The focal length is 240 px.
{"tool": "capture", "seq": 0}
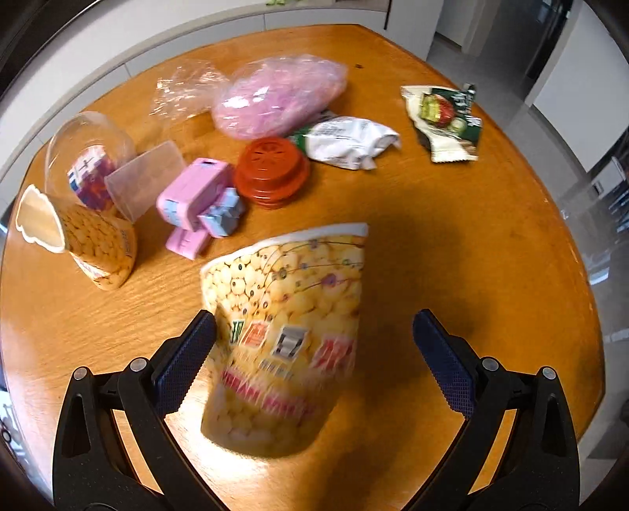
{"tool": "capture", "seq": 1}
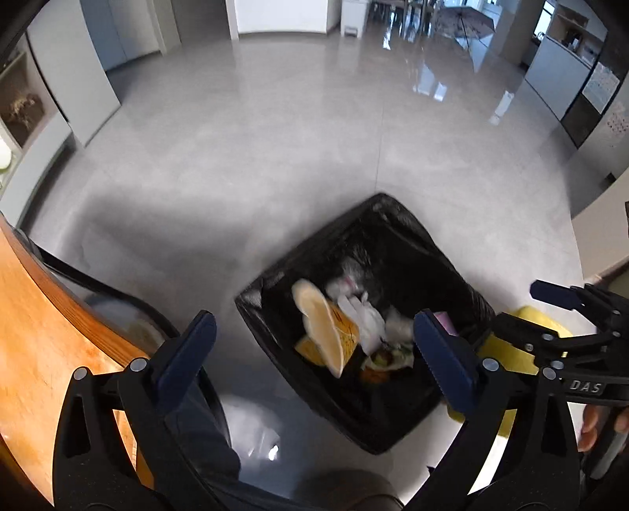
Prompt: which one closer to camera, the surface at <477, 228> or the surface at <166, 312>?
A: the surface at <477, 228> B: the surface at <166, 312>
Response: B

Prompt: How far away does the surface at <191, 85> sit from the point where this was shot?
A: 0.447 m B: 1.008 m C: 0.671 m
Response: B

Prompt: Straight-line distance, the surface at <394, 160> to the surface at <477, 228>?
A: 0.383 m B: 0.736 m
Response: A

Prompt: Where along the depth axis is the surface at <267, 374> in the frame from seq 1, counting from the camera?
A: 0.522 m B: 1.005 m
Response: A

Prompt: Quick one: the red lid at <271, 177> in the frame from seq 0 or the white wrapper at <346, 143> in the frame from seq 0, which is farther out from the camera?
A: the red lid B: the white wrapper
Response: B

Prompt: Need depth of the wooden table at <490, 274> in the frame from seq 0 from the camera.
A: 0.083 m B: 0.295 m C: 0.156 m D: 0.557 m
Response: C

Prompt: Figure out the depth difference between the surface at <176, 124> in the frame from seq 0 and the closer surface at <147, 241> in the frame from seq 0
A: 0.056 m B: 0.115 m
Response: A

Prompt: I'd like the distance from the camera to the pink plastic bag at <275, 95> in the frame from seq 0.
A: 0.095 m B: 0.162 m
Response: B

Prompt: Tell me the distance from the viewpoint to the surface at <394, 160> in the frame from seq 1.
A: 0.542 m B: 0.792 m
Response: B

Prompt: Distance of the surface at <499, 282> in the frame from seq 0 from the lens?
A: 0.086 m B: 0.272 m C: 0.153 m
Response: C

